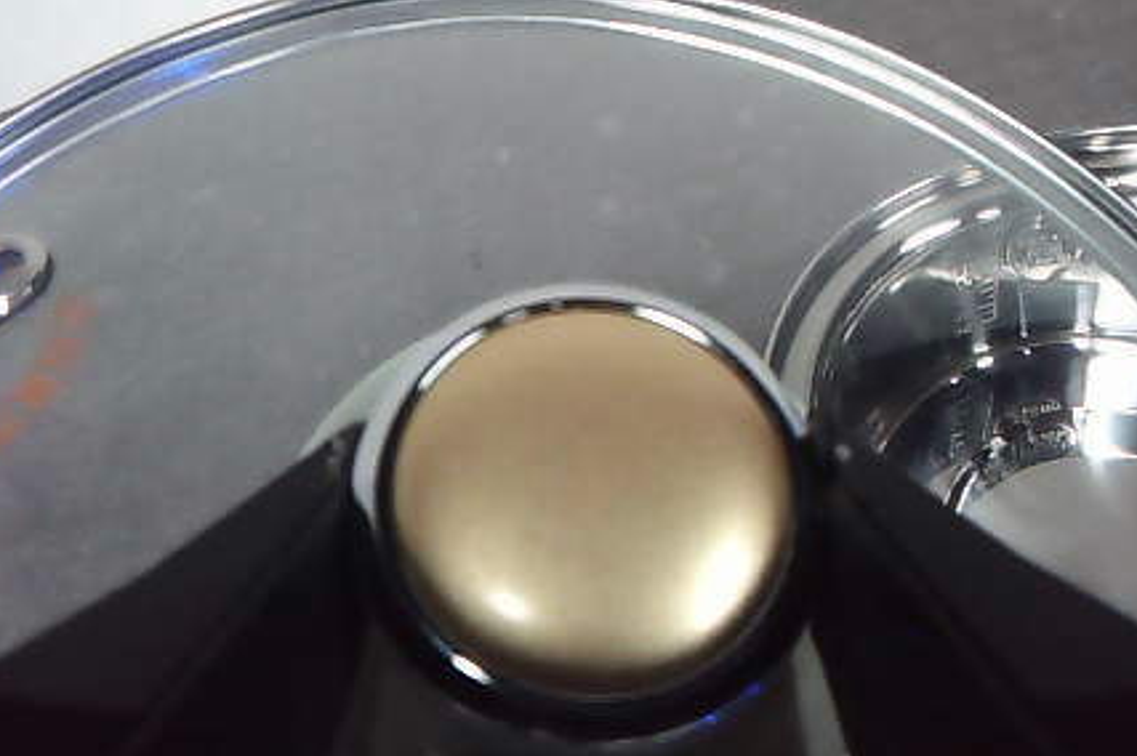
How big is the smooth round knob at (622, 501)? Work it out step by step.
Real size ≈ 3.6 cm
Edge pixels: (390, 501), (794, 501)
Size in the image = 794 - 390 = 404 px
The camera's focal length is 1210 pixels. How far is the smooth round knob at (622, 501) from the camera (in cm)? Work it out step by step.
Depth = focal length * real size / size in the image = 1210 * 3.6 / 404 = 10.8 cm
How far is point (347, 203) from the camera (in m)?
0.193
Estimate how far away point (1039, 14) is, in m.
0.699
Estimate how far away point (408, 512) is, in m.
0.107
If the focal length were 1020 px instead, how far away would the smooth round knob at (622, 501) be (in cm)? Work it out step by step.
Depth = focal length * real size / size in the image = 1020 * 3.6 / 404 = 9.1 cm
